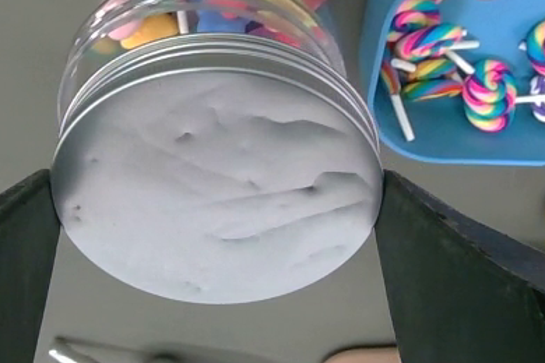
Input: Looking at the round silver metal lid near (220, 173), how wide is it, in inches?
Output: About 3.1 in across.
